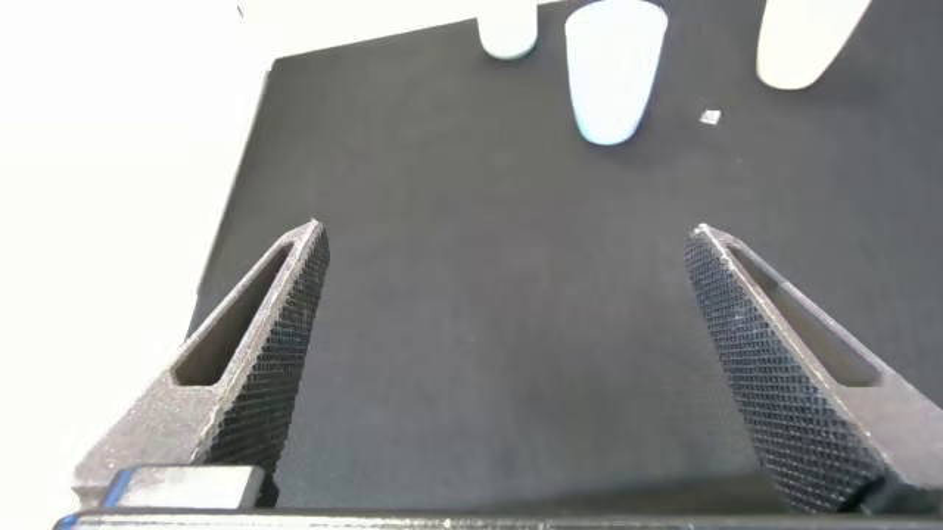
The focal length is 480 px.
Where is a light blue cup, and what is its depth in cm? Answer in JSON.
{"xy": [616, 28], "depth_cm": 40.4}
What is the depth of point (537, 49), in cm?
55.4
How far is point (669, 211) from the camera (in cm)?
38.7
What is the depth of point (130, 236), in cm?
42.1
